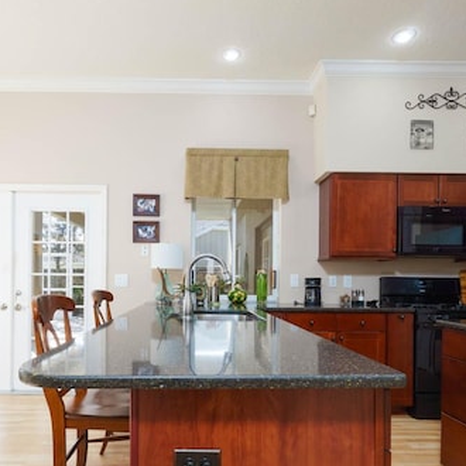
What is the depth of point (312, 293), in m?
3.881
